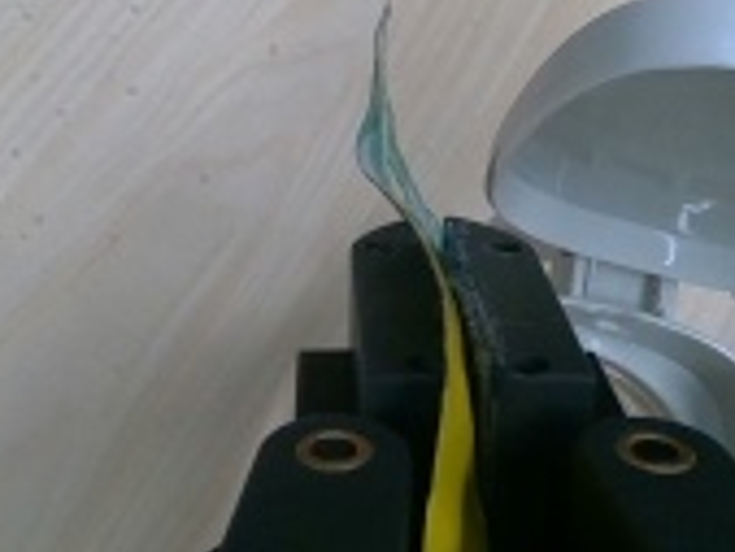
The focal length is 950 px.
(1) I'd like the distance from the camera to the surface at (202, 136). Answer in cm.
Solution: 28.7 cm.
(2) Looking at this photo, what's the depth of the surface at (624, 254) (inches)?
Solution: 7.3 in.
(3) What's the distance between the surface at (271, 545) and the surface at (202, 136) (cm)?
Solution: 23.7 cm.
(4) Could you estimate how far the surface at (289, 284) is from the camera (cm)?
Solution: 28.2 cm.
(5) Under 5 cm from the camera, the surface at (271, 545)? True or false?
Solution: False.
